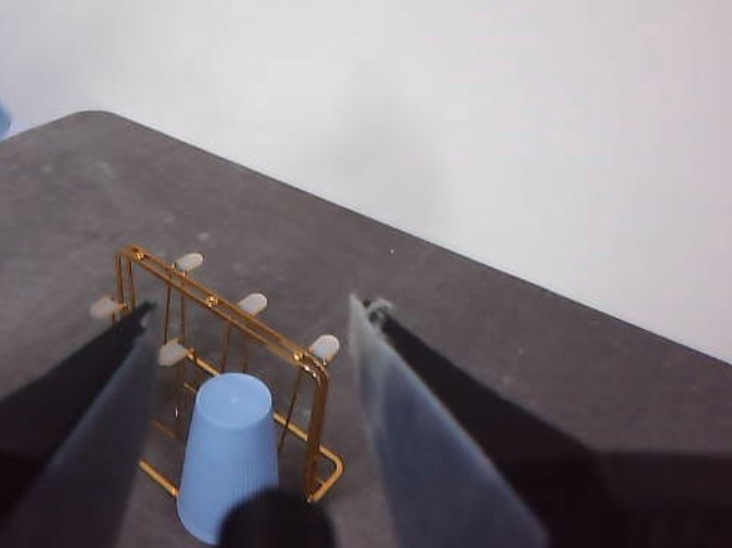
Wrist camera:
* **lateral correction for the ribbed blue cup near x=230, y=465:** left
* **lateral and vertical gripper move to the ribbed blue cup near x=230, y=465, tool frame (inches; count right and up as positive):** (-1.0, -11.1)
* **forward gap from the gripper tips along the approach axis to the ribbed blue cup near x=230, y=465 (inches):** 10.1
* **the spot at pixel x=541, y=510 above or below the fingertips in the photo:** below
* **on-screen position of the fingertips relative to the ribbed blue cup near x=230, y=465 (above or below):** above
